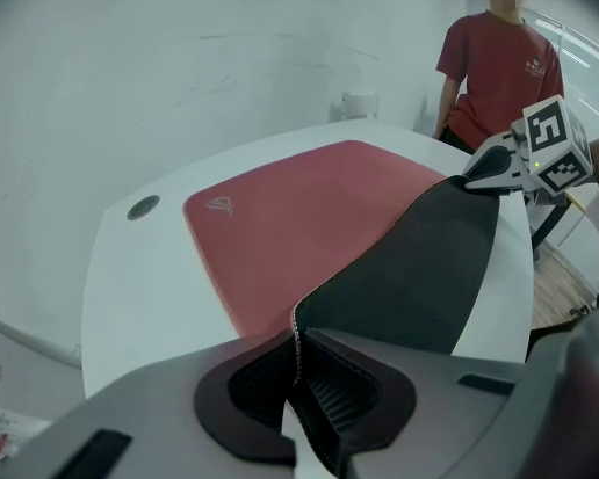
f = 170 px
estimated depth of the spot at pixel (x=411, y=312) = 4.7 inches
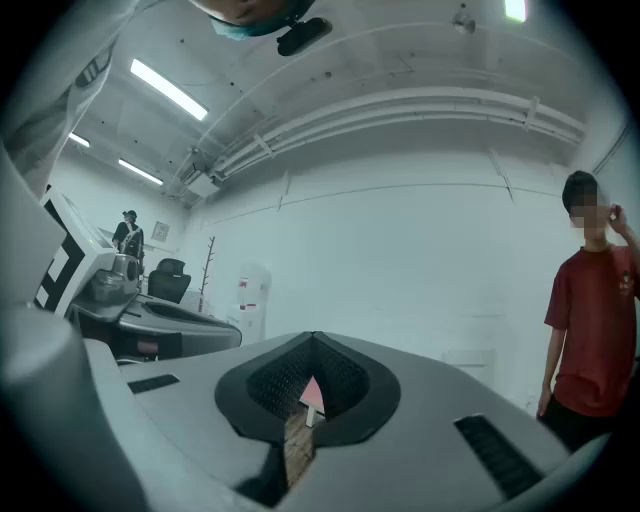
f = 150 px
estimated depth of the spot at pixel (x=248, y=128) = 65.4 inches
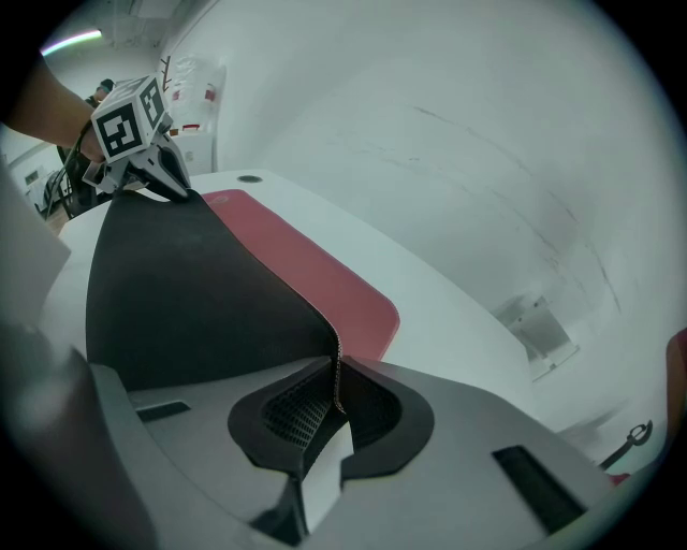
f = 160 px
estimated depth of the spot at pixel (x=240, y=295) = 5.3 inches
